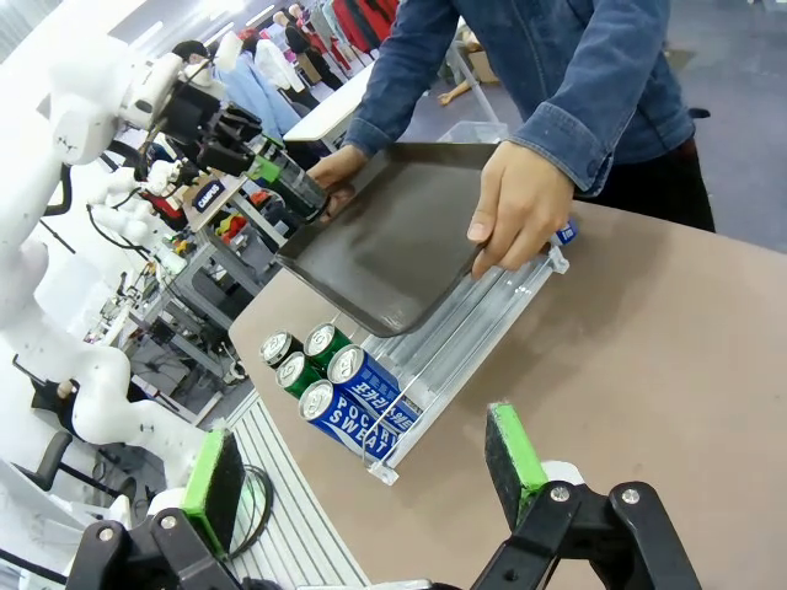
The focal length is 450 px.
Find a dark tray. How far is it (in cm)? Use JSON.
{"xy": [395, 252], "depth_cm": 55.7}
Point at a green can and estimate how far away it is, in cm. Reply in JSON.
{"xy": [326, 338], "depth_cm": 55.9}
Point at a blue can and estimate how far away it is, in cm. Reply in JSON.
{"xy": [326, 408], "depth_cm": 47.9}
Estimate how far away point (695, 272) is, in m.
0.462
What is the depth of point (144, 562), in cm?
8.0
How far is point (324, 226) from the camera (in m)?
0.727
